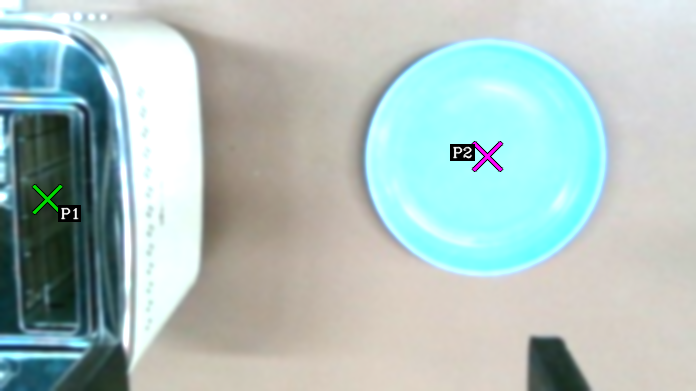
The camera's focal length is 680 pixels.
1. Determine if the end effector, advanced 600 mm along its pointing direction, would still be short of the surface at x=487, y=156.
No
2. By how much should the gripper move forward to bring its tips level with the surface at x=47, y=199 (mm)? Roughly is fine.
For the fingertips to be even with the surface at x=47, y=199, the arm must advance 270 mm.
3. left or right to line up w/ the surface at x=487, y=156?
Relative to the gripper, the surface at x=487, y=156 is on the right.
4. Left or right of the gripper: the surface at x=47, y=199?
The lateral correction needed for the surface at x=47, y=199 is to the left.
